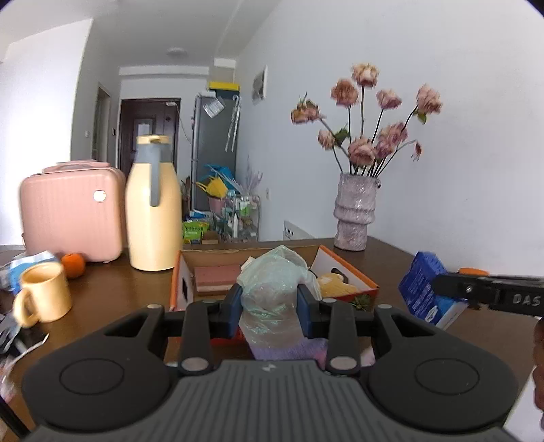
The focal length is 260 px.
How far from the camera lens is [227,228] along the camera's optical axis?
2.467 m

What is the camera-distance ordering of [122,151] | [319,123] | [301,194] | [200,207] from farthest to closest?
[122,151] > [200,207] > [301,194] > [319,123]

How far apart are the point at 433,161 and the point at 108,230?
37.63 inches

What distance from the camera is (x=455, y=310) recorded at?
0.160m

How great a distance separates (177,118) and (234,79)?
1.576 metres

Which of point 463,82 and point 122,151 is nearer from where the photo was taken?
point 463,82

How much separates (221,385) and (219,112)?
3.297 meters

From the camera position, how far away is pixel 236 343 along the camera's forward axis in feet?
1.129

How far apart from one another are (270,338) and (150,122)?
16.459 ft

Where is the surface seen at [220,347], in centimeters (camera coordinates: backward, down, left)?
(-33.5, 17.5, 7.2)

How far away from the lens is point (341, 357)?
0.060 meters

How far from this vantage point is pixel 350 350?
6.3 centimetres

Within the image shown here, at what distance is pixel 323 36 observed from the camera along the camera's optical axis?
1.178 metres

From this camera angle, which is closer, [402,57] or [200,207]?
[402,57]

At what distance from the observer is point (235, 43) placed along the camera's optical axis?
2735 millimetres

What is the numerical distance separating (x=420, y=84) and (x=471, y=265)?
2.040ft

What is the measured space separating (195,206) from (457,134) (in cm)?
305.9

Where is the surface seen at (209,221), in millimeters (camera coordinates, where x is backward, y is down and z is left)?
(-2945, -60, 724)

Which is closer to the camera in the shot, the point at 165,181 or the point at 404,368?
the point at 404,368

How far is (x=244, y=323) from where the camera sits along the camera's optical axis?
143 mm

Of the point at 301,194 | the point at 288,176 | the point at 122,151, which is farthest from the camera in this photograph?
the point at 122,151

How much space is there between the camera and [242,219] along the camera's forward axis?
2321 mm

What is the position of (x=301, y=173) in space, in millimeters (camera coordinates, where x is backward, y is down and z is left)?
(-1597, -339, -194)
